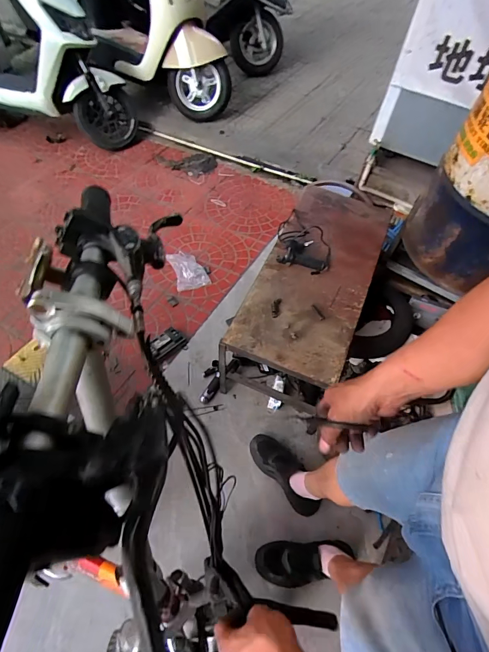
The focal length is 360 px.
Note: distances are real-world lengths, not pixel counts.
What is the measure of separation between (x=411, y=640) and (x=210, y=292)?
51.35 inches

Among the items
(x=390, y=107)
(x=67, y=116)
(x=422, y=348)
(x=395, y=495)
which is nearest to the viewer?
(x=422, y=348)

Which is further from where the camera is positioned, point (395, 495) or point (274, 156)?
point (274, 156)

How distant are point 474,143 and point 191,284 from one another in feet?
3.700

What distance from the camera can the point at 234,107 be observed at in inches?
97.35

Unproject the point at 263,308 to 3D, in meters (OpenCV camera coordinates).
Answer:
(0.058, -0.053, 1.116)

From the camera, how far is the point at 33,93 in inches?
83.04

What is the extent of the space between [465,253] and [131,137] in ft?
6.793

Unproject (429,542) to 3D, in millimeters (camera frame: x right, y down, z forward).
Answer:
(216, 253, 424)

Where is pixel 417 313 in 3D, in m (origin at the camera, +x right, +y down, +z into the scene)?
(0.697, -0.050, 1.465)

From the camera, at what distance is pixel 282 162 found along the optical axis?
2208mm

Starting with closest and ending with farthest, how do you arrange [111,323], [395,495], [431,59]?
[111,323] → [395,495] → [431,59]

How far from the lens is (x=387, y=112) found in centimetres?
164.1

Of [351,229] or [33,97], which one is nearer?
[351,229]

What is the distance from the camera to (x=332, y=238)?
4.143 feet

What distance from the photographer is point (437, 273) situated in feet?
4.494

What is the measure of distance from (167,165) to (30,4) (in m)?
0.956

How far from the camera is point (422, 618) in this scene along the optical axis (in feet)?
1.409

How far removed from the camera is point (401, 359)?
448 mm

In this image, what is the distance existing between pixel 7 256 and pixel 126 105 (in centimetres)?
122.8

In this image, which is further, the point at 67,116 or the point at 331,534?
the point at 67,116

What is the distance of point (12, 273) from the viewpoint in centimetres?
179.4

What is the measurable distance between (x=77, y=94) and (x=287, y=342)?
2.036 meters
